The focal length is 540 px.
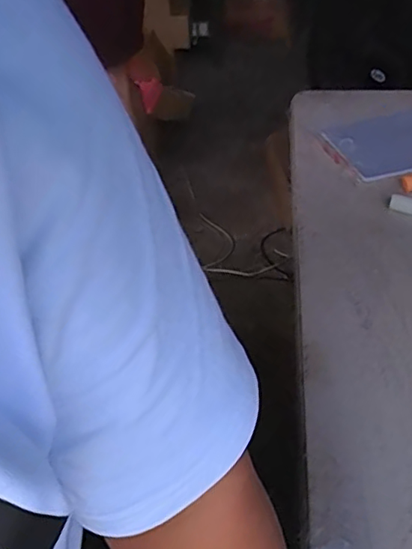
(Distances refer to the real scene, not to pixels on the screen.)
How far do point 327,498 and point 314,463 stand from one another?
33 mm

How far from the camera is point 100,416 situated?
188mm

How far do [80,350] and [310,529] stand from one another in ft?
1.14

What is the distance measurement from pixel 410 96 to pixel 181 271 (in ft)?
2.90

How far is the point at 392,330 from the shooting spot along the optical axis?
1.882ft

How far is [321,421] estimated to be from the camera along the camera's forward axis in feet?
1.66

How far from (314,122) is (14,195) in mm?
845

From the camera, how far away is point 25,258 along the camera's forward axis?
147 mm

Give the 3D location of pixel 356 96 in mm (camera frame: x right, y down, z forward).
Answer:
(283, -330, 992)

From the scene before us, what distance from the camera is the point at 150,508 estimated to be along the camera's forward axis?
0.22 m

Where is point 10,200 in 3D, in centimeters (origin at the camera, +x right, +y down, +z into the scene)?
(-4.7, -1.8, 14.1)

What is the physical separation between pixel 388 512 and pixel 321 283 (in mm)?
275

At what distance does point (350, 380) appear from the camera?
1.754 feet

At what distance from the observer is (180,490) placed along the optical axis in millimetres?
220

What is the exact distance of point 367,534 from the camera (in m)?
0.42

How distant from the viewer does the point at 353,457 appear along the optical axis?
18.64 inches

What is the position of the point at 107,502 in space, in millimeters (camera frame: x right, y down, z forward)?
(-37, 88, 211)
